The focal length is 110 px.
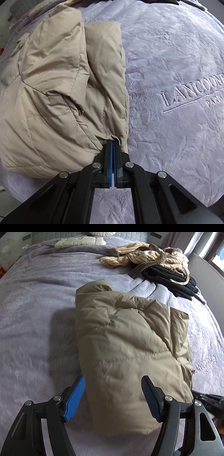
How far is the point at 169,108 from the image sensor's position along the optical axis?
15.0 cm

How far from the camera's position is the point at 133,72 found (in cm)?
17.2

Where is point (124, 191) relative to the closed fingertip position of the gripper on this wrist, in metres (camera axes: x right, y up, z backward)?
(0.018, -0.081, -0.003)

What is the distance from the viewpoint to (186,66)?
0.512ft

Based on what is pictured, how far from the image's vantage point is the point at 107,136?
11.4cm

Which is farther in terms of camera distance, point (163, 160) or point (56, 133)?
point (163, 160)

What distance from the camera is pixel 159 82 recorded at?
0.529 feet

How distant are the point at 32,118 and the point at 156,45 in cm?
24.5

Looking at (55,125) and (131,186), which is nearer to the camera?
(131,186)

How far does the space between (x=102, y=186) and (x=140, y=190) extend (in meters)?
0.029

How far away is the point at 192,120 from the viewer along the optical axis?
0.443ft

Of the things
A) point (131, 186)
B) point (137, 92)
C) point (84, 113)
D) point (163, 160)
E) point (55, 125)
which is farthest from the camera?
point (137, 92)

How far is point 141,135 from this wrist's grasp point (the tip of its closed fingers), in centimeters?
4.8

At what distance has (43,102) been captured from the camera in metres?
0.086

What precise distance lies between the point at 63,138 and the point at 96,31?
0.452 feet

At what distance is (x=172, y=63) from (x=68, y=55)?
178 millimetres

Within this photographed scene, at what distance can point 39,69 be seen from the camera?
9.4 cm

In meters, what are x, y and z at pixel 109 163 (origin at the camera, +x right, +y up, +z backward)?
(-0.002, -0.041, -0.077)

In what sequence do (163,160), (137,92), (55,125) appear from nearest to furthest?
(55,125)
(163,160)
(137,92)

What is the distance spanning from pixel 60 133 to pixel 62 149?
0.61 inches

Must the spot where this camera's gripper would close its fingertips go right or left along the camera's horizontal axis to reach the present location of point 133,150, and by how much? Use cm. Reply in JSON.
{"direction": "right", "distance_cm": 3.0}

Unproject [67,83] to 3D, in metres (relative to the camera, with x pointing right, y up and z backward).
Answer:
(-0.044, 0.028, -0.095)

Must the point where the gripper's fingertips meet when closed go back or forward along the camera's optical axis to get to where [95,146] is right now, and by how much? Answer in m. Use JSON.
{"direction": "back", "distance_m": 0.025}

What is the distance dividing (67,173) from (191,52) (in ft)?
0.963

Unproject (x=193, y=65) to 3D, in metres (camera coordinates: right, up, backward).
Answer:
(0.166, 0.097, -0.153)

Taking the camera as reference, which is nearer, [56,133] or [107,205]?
[56,133]

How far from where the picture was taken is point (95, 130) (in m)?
0.111
